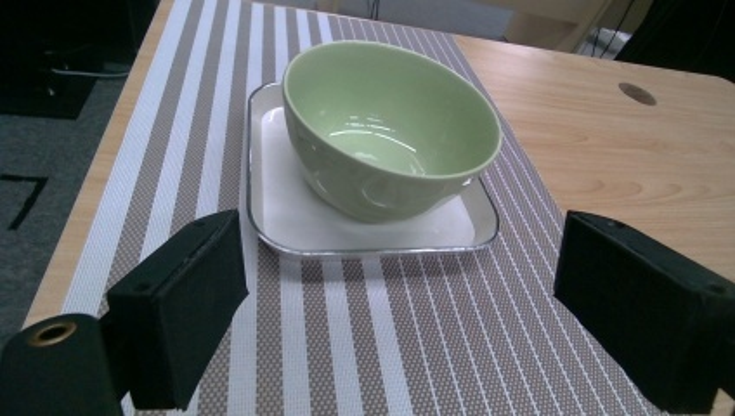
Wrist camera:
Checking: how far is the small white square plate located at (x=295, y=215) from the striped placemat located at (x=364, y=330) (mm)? Approximately 78 mm
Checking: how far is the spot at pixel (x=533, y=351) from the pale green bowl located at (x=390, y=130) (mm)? Approximately 164 mm
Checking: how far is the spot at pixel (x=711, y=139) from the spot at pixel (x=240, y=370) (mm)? Approximately 544 mm
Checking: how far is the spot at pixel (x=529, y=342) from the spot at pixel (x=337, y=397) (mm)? Approximately 109 mm
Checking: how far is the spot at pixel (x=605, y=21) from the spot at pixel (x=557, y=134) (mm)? Approximately 1776 mm
